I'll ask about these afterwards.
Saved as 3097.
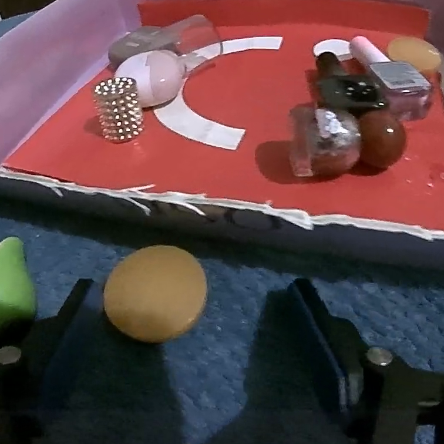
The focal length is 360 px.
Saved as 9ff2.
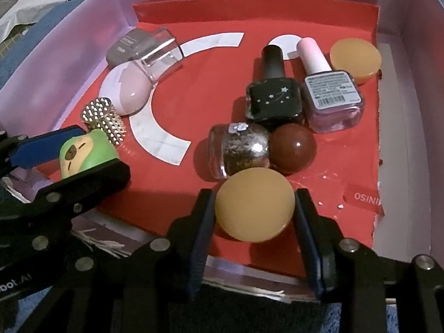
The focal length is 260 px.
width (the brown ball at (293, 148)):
25 millimetres
